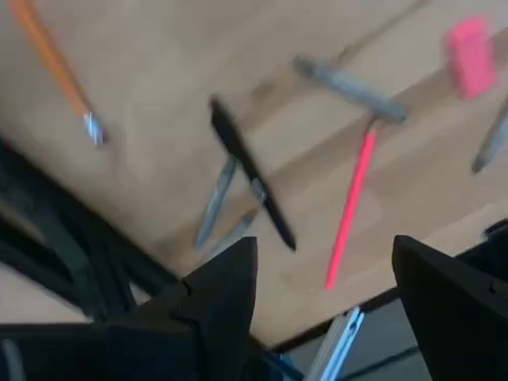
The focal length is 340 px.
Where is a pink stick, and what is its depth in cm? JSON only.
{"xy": [351, 201], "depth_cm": 27.9}
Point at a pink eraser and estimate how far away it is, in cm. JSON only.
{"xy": [470, 55], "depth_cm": 22.4}
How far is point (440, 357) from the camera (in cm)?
8.0
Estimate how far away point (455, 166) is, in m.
0.27
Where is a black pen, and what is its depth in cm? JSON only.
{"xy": [252, 182], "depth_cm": 25.7}
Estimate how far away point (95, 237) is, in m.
0.24
